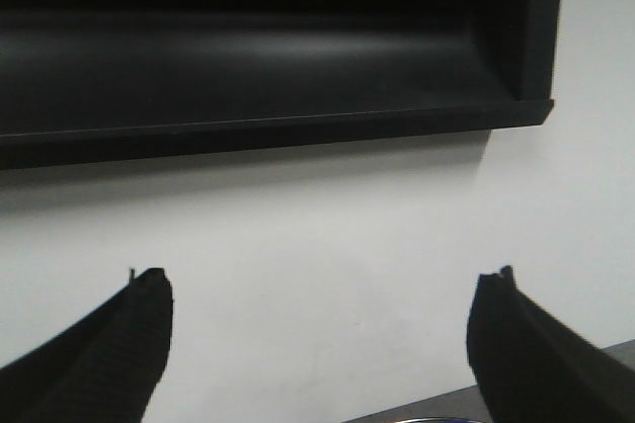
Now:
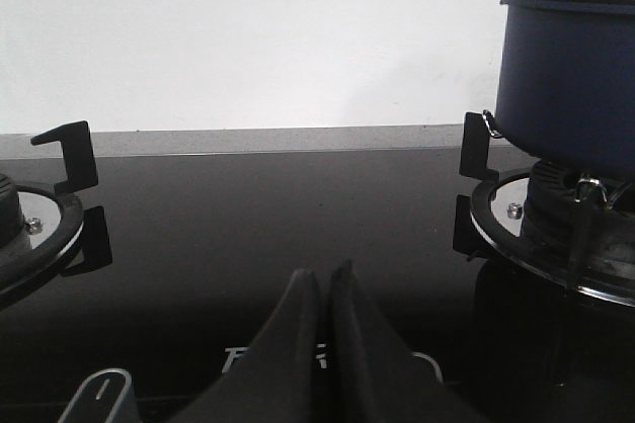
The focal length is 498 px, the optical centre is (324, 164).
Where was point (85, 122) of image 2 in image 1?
out of view
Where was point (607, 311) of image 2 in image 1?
out of view
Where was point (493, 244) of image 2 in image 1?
out of view
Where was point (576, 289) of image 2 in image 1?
out of view
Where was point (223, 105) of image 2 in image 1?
out of view
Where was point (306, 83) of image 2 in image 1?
out of view
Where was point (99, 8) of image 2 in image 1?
out of view
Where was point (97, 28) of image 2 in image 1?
out of view
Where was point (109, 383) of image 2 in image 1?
out of view
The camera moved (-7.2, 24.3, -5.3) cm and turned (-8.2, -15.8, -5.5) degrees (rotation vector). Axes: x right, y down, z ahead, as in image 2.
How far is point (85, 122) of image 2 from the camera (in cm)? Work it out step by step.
Same point in image 1: out of view, so can't triangulate
Depth by eye ≈ 35.3 cm
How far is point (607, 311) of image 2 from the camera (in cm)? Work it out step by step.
Same point in image 1: out of view, so can't triangulate
Depth by eye ≈ 25.4 cm
